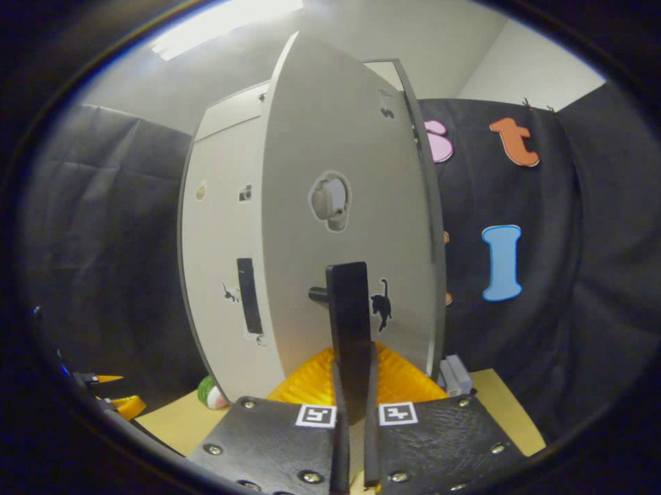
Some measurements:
[request] Find the distance between the small grey box near 453,375 and the camera.
[reply] The small grey box near 453,375 appears at a camera distance of 39.2cm.
[request] quick check: point 513,227 or point 217,121 closer to cam?
[reply] Of the two, point 513,227 and point 217,121, the one nearest the camera is point 217,121.
[request] What is the distance between the camera and point 485,383?
[reply] The range from the camera to point 485,383 is 54.2cm.
